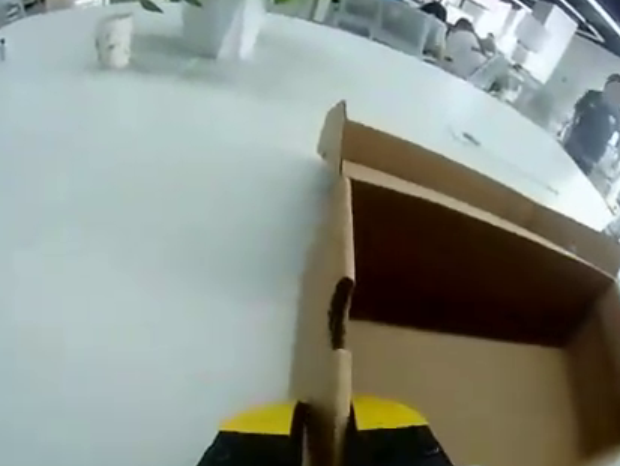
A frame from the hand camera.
> Tell me the distance from the viewpoint to the open shoe box seen at [479, 317]. (Unit: cm) A rough figure will do.
22 cm
> Work out how far the point at [578, 262] is from the open shoe box seen at [479, 317]. (Unit: cm) A rough figure will do.
10 cm
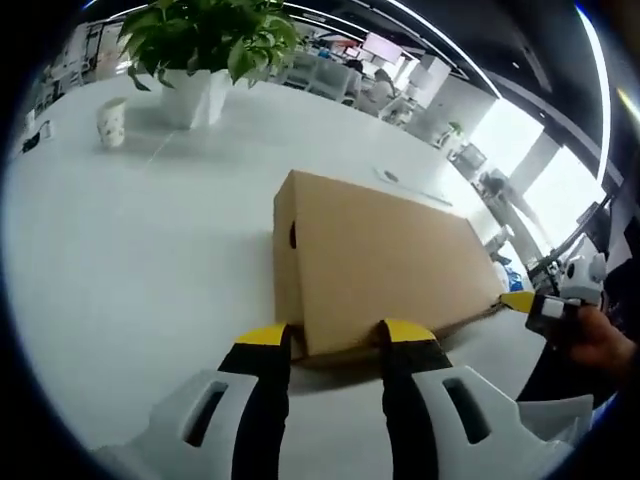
> Tell me the distance from the viewpoint to the point at [361, 265]. (Unit: cm) A rough figure will do.
14 cm
> Work out how far the point at [281, 118] is from the point at [245, 365]. (Unit: cm) A rough figure will do.
55 cm
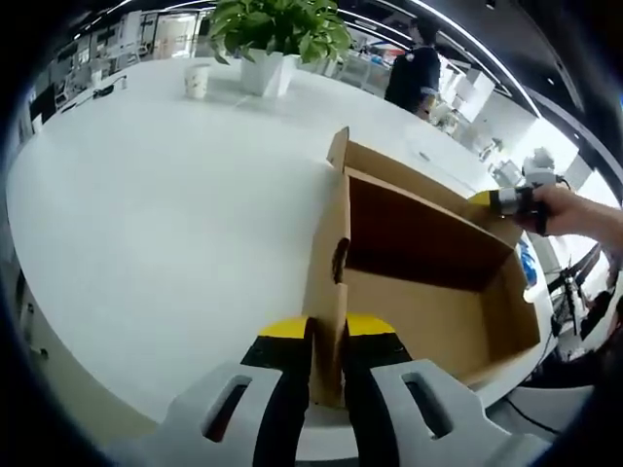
> Tell me the distance from the viewpoint to the paper cup seen at [198, 81]. (Unit: cm) A rough figure will do.
32 cm
> Work out how far the paper cup seen at [198, 81] is from the bench seen at [175, 214]. (Unit: cm) A rough figure will do.
36 cm
